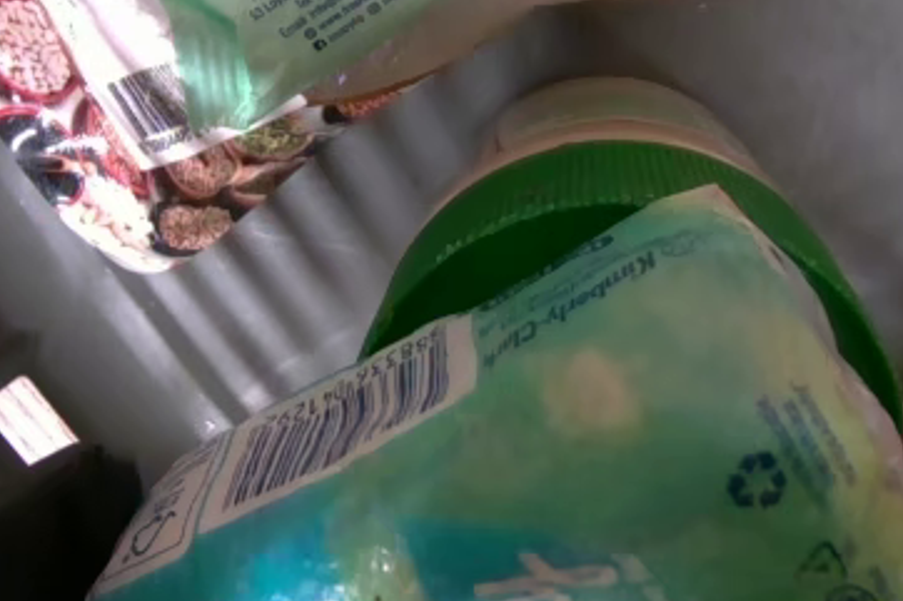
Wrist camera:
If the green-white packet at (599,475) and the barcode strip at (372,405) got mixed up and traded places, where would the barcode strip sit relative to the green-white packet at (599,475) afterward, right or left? Right
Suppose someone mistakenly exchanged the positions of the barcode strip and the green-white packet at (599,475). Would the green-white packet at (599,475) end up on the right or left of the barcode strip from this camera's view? Left
